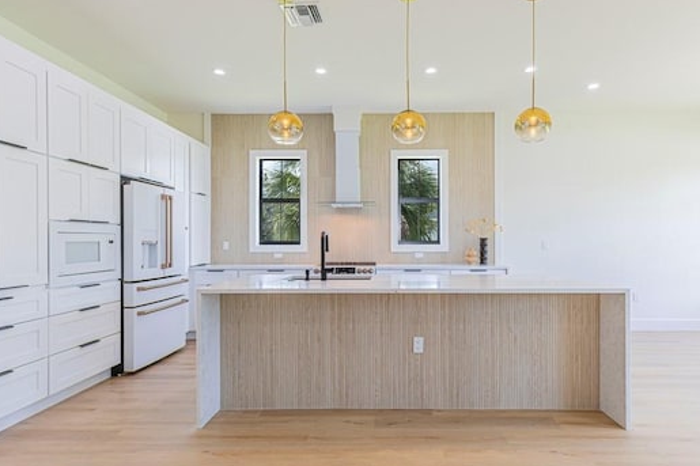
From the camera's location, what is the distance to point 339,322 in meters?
2.94

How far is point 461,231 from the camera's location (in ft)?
18.0

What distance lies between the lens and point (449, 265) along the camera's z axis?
526cm

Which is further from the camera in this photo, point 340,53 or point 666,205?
point 666,205

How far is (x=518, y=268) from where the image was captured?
544cm

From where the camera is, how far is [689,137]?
5.26 metres

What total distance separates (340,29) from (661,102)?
418cm

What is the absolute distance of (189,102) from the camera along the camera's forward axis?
208 inches

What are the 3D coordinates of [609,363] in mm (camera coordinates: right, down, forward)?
(1741, 874, 2666)

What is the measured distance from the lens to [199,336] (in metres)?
2.70

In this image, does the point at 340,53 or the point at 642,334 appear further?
the point at 642,334

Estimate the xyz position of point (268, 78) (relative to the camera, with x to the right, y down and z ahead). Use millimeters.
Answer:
(-831, -1601, 4412)

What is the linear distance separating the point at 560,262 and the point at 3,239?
18.6 feet

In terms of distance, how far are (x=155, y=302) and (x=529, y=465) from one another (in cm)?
351

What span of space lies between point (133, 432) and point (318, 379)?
46.2 inches

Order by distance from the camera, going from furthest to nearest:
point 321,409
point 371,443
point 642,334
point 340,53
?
point 642,334 > point 340,53 > point 321,409 > point 371,443

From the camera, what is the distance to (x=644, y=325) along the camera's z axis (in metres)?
5.22

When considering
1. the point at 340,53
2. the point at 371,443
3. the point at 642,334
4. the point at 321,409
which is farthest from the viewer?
the point at 642,334

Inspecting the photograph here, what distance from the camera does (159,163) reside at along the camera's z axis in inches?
178

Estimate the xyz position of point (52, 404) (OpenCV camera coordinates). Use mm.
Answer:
(-2140, 1240, 3122)

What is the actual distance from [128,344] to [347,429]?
7.65 ft

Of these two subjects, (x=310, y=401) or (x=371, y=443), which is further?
(x=310, y=401)

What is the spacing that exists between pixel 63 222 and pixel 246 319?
5.02 feet
